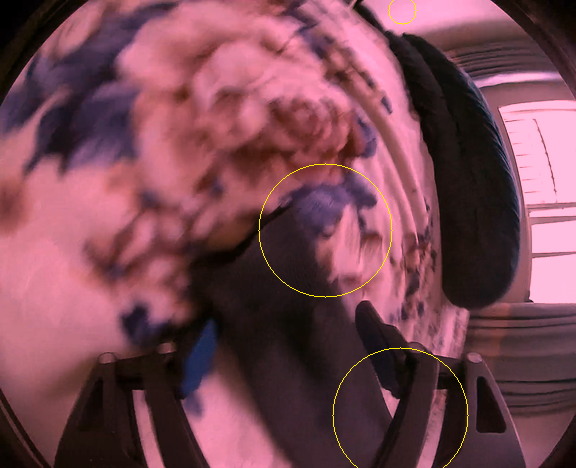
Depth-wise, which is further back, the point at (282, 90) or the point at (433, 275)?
point at (433, 275)
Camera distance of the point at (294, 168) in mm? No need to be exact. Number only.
109
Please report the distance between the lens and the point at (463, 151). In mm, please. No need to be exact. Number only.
344
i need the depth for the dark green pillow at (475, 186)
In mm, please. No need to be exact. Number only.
339
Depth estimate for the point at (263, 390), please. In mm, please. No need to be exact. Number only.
109
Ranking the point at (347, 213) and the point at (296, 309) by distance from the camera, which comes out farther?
point at (347, 213)
